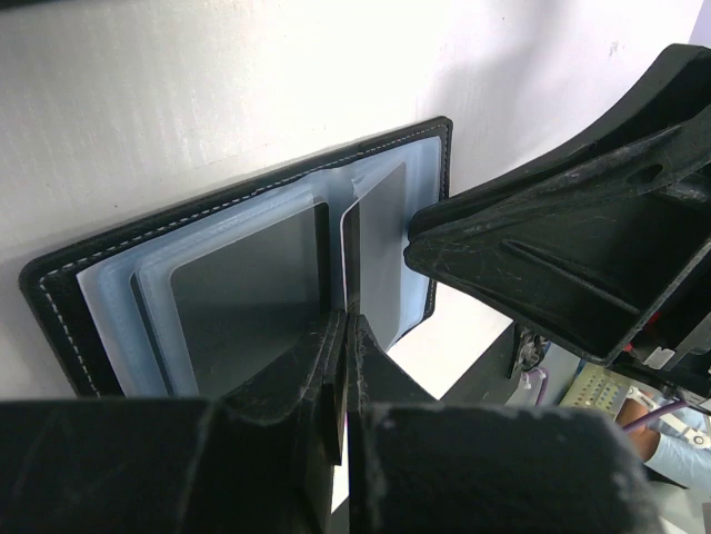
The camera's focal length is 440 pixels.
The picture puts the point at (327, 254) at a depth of 14.2 centimeters.
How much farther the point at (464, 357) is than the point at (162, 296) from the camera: 21.6 centimeters.
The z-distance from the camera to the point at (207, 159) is 10.9 centimeters.
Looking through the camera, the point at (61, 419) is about 3.3 centimeters away.
